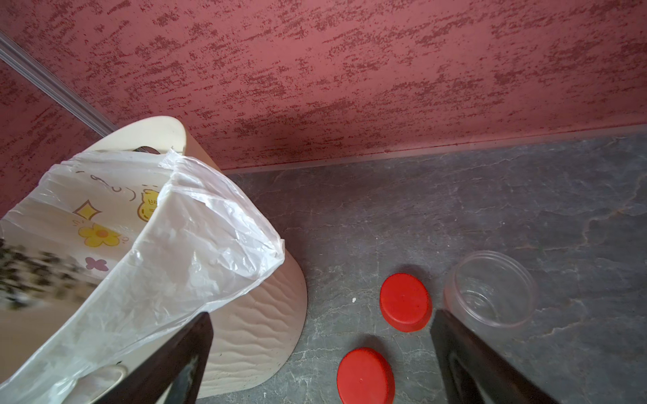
| forward gripper travel left to the red lid at pixel [405, 302] | 15.6 cm. |
| the red lid at pixel [405, 302] left/right from fingers | Right: 11.5 cm. |
| gap fingertips the white bag at pixel [205, 250] | 10.8 cm. |
